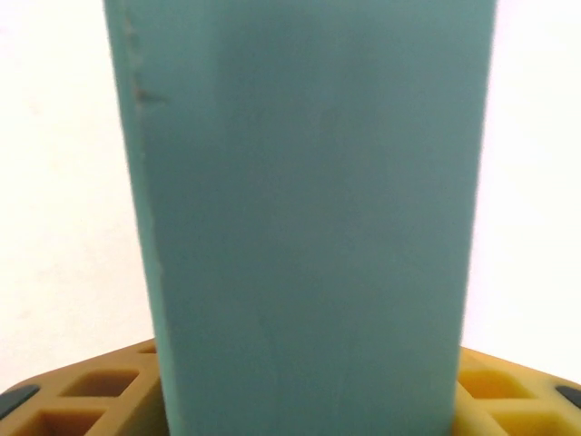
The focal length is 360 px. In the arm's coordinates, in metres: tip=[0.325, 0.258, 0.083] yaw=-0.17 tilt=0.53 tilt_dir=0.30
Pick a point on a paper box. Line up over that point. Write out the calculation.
Paper box: at (300, 227)
Where the gripper would land: (221, 269)
Error right in the image: about -0.018 m (measured parallel to the ground, though from here the point appears right of the landing spot)
Error up in the image: about 0.044 m
Image right, in the arm's axes = (cos(yaw), sin(yaw)) = (cos(-0.17), sin(-0.17)) = (0.986, -0.169)
Image up, in the arm's axes = (-sin(yaw), cos(yaw)) = (0.169, 0.986)
Move = error right * image right + error up * image up = -0.018 * (0.986, -0.169) + 0.044 * (0.169, 0.986) = (-0.010, 0.046) m
Target = tip + move = (0.325, 0.258) + (-0.010, 0.046) = (0.315, 0.304) m
Distance to move = sqrt((-0.010)^2 + 0.046^2) = 0.047 m
Already lined up (within 0.02 m)? 0.047 >= 0.02, so no
